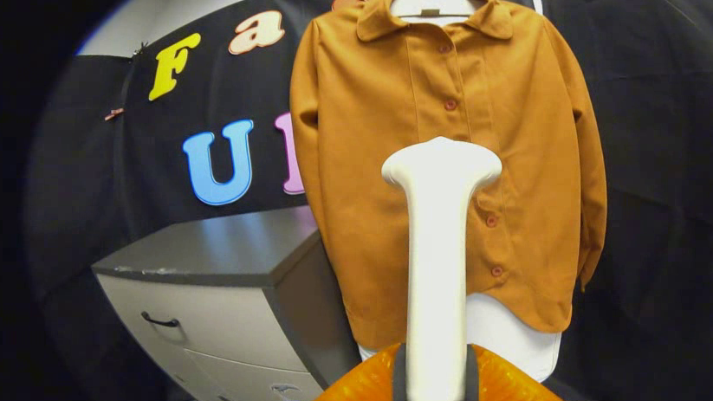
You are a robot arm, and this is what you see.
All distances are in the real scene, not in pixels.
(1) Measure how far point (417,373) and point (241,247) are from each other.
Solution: ~33.4 centimeters
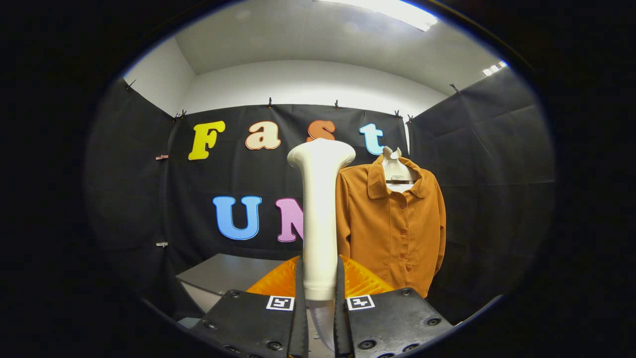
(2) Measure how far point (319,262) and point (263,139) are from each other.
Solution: ~108.3 centimeters
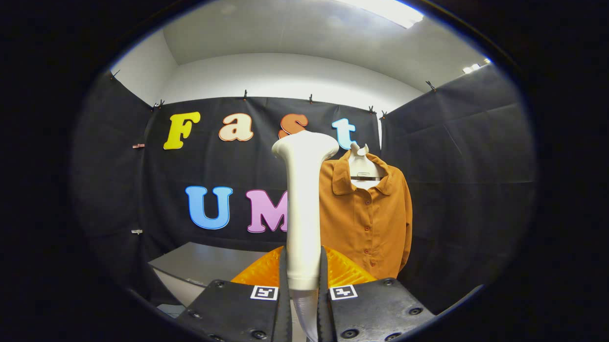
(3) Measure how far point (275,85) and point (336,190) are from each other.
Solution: ~130.3 centimeters
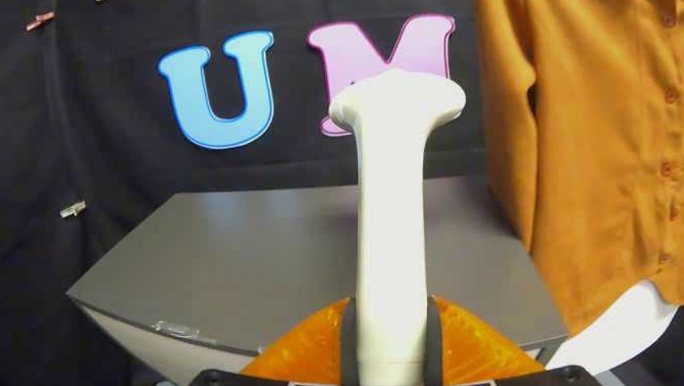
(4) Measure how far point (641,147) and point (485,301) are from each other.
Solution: ~26.6 centimeters
